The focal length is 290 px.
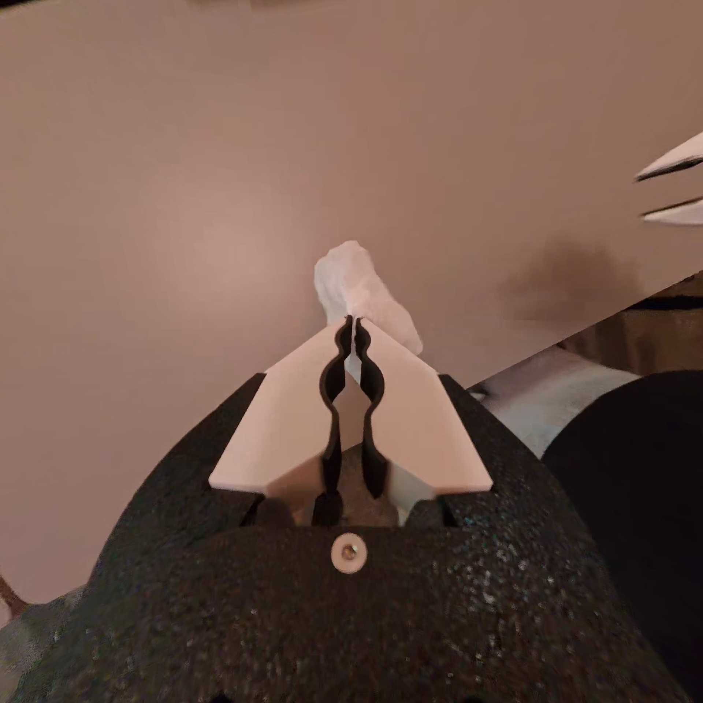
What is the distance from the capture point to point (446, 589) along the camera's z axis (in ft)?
0.151

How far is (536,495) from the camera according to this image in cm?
6.3

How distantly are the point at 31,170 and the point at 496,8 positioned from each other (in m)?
0.585

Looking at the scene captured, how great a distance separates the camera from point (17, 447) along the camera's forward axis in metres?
0.334

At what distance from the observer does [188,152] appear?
1.100 feet

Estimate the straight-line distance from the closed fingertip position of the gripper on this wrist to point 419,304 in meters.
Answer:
0.273

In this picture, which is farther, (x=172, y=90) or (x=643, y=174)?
(x=172, y=90)

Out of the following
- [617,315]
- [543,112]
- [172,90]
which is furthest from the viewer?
[617,315]

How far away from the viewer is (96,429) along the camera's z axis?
347 mm

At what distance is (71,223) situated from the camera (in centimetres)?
32.2

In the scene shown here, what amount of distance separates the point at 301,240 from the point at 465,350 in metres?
0.270

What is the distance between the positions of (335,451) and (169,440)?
0.373 metres

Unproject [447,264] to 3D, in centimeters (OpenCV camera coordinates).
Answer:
(13.3, -12.0, 40.6)

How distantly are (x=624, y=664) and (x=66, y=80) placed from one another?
21.20 inches

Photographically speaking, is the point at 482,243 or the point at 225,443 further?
the point at 482,243

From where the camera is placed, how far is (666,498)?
0.246 m

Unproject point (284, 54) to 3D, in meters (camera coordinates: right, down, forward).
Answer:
(-0.078, -0.345, 0.342)

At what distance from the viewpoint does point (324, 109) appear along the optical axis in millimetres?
357

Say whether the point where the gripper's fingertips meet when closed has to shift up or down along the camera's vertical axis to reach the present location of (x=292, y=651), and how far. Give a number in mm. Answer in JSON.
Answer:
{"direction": "down", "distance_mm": 55}

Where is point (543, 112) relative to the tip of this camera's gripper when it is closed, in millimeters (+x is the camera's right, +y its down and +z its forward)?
(265, -316, 254)

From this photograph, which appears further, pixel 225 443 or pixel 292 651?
pixel 225 443

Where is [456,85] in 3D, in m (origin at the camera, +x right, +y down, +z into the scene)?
(0.135, -0.344, 0.382)

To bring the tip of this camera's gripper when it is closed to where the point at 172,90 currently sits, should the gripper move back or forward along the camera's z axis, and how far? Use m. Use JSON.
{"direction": "forward", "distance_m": 0.173}

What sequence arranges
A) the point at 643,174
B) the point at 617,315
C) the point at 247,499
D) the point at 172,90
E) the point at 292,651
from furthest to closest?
the point at 617,315 > the point at 172,90 > the point at 643,174 > the point at 247,499 > the point at 292,651

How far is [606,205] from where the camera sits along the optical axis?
440 mm

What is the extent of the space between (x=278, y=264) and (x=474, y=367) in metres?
0.306

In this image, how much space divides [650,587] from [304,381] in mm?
320
